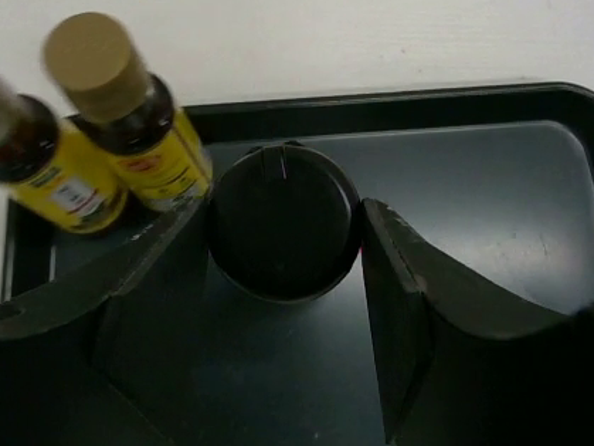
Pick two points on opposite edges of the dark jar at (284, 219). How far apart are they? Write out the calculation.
Physical size ≈ 4.2 cm
Endpoints: (284, 142), (284, 301)
Size in pixels = 301 − 142 = 159 px
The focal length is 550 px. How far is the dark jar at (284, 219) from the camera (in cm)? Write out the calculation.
Distance = focal length × physical size ÷ size in pixels = 550 × 4.2 ÷ 159 = 14.5 cm
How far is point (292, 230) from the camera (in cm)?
14.3
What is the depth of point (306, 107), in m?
0.307
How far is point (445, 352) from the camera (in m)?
0.064
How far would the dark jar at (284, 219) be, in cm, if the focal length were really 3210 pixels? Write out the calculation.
Distance = focal length × physical size ÷ size in pixels = 3210 × 4.2 ÷ 159 = 84.8 cm
